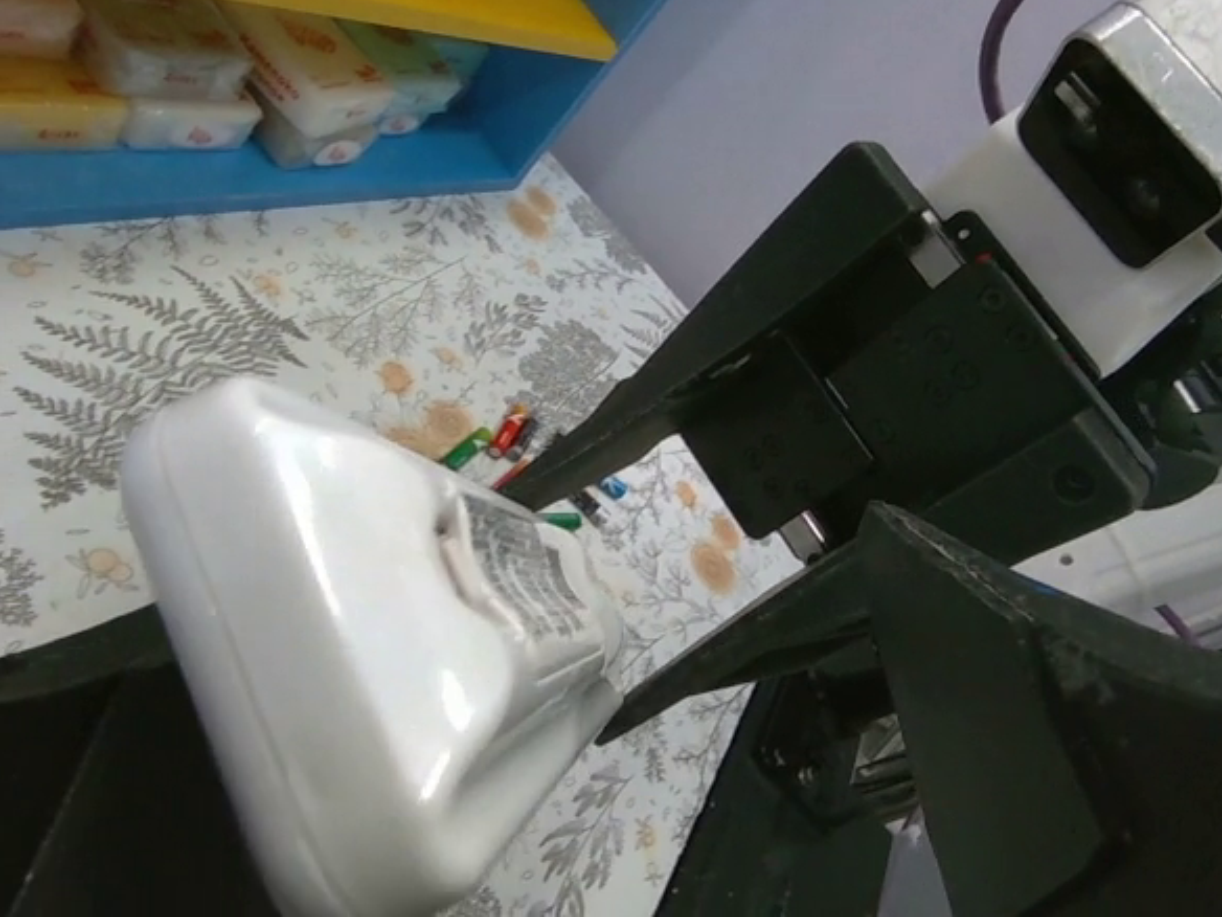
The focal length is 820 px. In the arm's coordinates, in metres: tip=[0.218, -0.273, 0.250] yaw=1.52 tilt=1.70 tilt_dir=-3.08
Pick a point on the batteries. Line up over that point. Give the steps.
Batteries: pixel (501, 442)
Going straight down, the gripper lands at: (187, 884)
Error right in the image ≈ 0.070 m
Error up in the image ≈ 0.247 m
Image right, in the arm's axes = (cos(yaw), sin(yaw)) = (cos(1.52), sin(1.52)) = (0.051, 0.999)
Image up, in the arm's axes = (-sin(yaw), cos(yaw)) = (-0.999, 0.051)
Move = error right * image right + error up * image up = 0.070 * (0.051, 0.999) + 0.247 * (-0.999, 0.051) = (-0.243, 0.083) m
Target = tip + move = (0.218, -0.273) + (-0.243, 0.083) = (-0.025, -0.190) m
Length of the move = sqrt((-0.243)^2 + 0.083^2) = 0.257 m
Already lined up (within 0.02 m)? 0.257 >= 0.02, so no
